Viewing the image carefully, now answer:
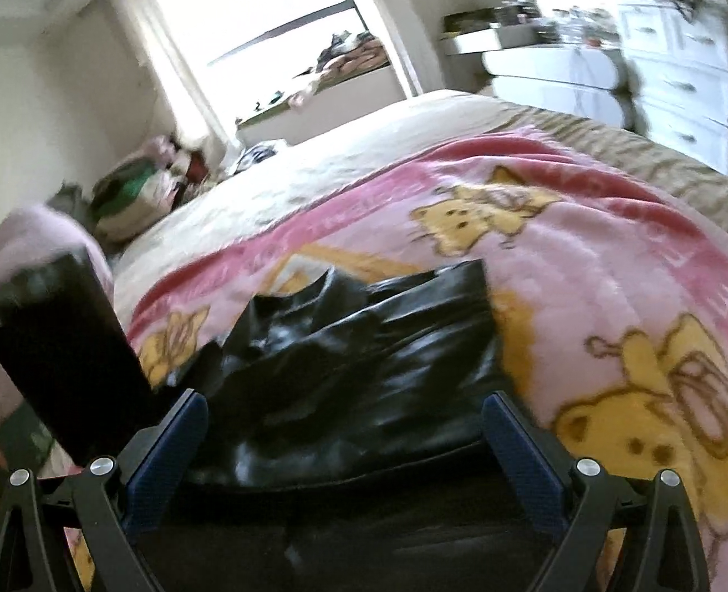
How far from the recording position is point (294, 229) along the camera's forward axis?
681 mm

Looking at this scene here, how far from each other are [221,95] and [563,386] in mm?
3019

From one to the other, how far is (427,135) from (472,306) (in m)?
0.746

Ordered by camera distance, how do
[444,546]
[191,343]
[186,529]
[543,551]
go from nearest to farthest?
1. [543,551]
2. [444,546]
3. [186,529]
4. [191,343]

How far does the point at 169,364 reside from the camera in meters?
0.487

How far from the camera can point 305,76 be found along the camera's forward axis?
7.866ft

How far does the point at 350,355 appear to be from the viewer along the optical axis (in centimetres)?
30.4

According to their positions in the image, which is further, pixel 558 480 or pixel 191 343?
pixel 191 343

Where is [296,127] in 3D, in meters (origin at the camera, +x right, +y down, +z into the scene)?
(-0.534, -1.381, 2.516)

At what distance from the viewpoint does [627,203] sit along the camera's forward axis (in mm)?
320

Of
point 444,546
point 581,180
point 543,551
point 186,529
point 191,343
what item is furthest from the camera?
point 191,343

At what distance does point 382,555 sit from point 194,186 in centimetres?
230.6

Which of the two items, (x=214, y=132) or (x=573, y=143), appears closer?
(x=573, y=143)

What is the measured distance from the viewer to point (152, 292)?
72.0 centimetres

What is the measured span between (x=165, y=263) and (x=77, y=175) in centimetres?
197.4

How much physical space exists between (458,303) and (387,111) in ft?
4.523

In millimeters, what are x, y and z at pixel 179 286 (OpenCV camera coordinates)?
(-430, -23, 714)

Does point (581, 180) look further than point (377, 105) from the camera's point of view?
No

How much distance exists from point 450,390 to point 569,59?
1679 millimetres

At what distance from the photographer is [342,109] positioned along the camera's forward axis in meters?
2.495

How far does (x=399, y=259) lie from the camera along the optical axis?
1.485 feet

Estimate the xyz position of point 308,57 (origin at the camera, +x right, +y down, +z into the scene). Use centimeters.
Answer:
(-47.2, -215.3, 250.3)

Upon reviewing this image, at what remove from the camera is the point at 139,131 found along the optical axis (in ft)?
7.217
